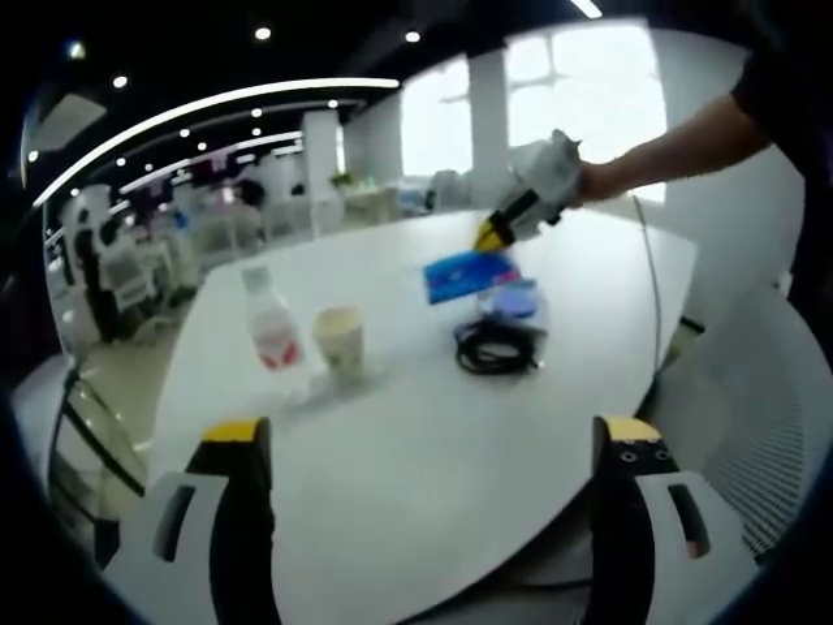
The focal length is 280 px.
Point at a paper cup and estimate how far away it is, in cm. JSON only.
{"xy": [336, 328], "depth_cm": 32.3}
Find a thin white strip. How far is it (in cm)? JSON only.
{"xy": [316, 83], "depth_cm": 289.8}
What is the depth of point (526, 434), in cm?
25.8
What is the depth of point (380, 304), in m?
0.536
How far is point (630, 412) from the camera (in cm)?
25.4
